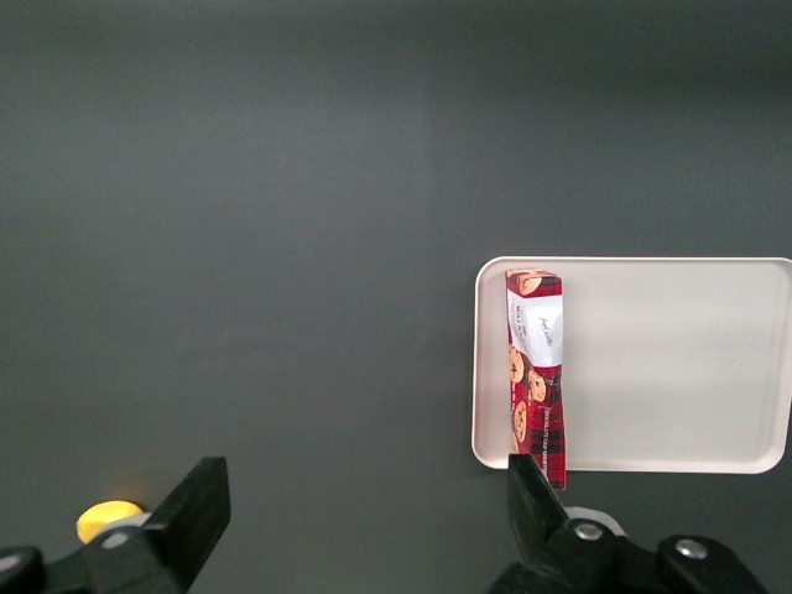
jaw tips to the box at pixel x=538, y=373 forward along the approach axis: 32.2 cm.
the box at pixel x=538, y=373 offset left or right of the fingertips: Right 15.8 cm.
